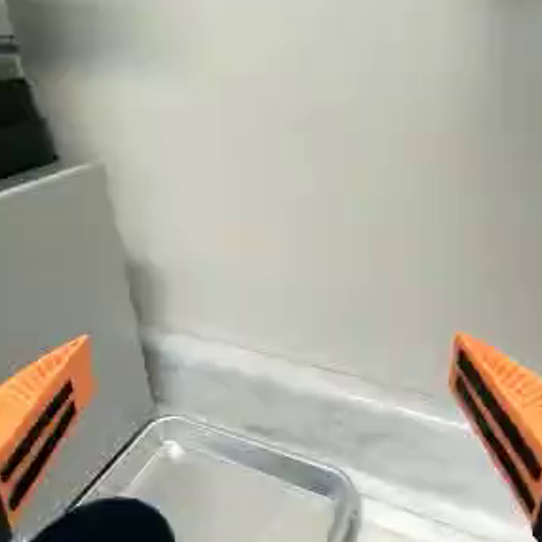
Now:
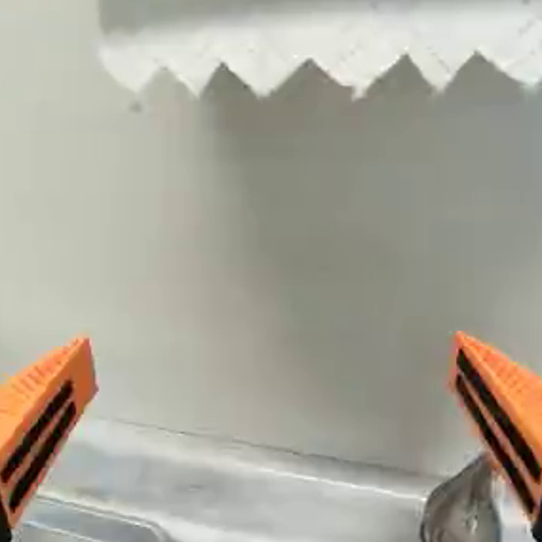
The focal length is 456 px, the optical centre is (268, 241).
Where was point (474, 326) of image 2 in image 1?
out of view
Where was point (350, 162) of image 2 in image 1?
out of view
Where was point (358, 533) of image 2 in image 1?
out of view
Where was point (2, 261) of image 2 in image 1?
[213, 185]
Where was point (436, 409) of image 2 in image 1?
out of view
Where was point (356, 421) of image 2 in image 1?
out of view
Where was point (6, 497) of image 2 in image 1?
on the gripper
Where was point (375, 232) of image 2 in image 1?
out of view
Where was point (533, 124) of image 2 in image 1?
out of view
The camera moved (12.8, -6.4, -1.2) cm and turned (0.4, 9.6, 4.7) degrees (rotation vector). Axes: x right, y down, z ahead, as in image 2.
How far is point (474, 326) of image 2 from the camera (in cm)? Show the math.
Same point in image 1: out of view, so can't triangulate
Depth by eye ~ 34.9 cm
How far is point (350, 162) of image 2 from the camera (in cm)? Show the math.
Same point in image 1: out of view, so can't triangulate
Depth by eye ~ 32.3 cm
